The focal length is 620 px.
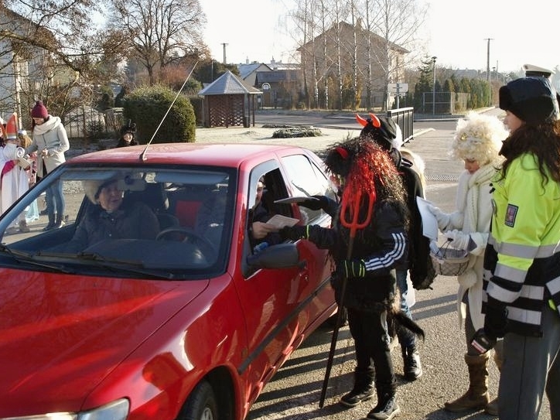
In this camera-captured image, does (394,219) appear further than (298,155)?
No

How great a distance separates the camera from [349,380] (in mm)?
4404

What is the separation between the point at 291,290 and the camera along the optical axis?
3802 millimetres

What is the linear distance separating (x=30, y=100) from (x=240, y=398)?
1805 cm

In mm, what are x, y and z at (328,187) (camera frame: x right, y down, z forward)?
(402, -186, 5183)

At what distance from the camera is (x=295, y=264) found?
3.27 m

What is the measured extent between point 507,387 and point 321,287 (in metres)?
1.79

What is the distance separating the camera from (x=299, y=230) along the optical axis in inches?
138

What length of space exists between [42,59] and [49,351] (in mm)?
17580

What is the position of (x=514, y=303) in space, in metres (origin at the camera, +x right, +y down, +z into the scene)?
(1.04, 0.41, 2.75)

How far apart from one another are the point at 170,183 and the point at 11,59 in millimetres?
14991

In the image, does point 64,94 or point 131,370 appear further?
point 64,94

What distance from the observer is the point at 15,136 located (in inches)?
359

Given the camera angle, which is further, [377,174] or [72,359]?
[377,174]

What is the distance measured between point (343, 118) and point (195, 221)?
4738 centimetres

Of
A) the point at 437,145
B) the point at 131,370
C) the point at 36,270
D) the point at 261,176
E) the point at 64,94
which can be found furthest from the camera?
the point at 437,145

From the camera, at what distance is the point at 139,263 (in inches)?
126

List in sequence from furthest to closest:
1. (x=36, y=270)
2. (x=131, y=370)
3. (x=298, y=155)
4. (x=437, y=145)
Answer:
1. (x=437, y=145)
2. (x=298, y=155)
3. (x=36, y=270)
4. (x=131, y=370)

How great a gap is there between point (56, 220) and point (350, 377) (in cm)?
230

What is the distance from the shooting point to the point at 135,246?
3.37 metres

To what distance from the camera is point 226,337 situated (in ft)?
9.48

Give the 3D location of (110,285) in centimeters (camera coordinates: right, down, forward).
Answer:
(-82, 36, 300)

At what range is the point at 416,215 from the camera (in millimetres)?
3996
